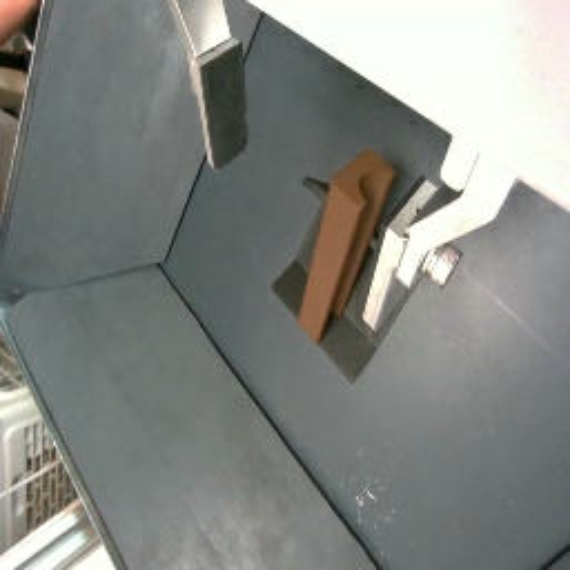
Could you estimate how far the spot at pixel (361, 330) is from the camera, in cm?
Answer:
37.6 cm from the camera.
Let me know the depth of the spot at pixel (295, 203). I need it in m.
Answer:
I'd estimate 0.411 m.
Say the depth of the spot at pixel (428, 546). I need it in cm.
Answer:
I'd estimate 36.4 cm.
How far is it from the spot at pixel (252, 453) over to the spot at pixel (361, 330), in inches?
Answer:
Best guess: 7.0 in.
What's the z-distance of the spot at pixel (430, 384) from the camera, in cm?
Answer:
The spot at pixel (430, 384) sits about 35.1 cm away.
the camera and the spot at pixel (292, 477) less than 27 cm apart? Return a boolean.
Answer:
false
